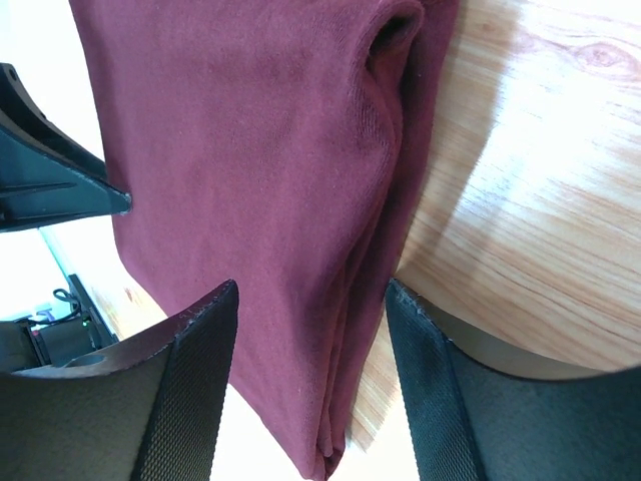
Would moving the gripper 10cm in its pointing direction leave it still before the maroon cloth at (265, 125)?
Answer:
no
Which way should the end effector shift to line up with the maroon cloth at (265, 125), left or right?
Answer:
left
